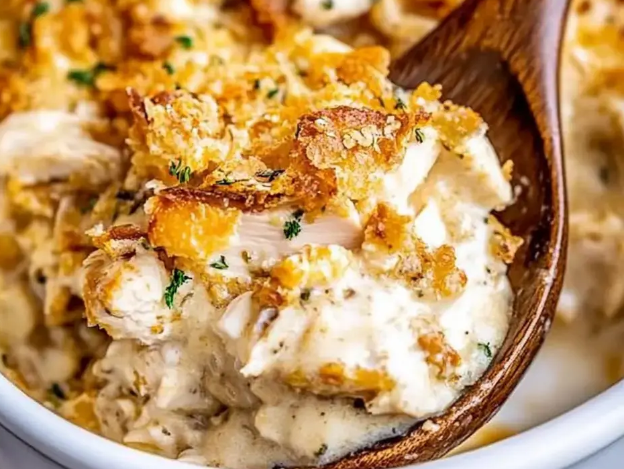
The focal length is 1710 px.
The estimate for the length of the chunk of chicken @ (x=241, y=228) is 3.1 centimeters.
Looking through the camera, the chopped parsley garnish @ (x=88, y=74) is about 30.6 centimeters away.
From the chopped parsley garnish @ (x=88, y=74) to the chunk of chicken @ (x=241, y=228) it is 6.5 centimeters.
